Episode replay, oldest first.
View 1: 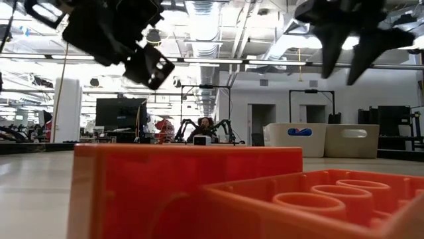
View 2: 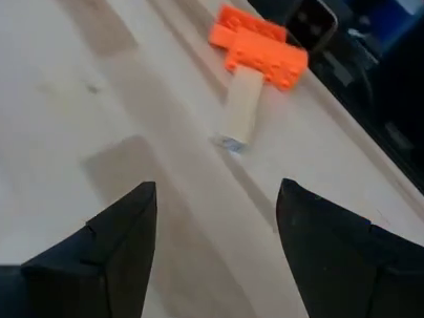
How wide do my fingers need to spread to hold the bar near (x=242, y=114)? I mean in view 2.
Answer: 25 mm
